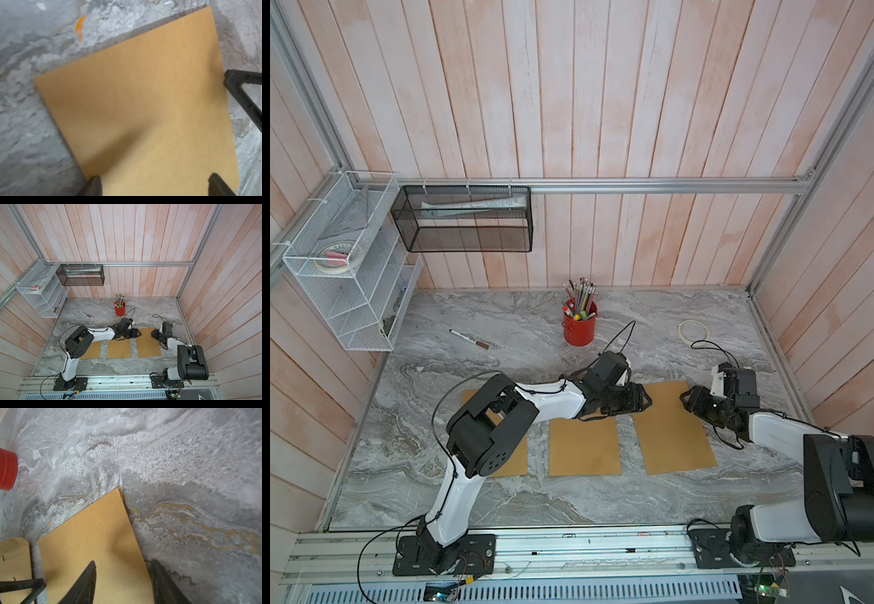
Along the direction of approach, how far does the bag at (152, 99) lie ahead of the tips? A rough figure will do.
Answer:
Around 45 mm forward.
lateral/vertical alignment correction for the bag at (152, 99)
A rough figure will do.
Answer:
Needs 2 mm to the left and 22 mm up to point at the bag at (152, 99).
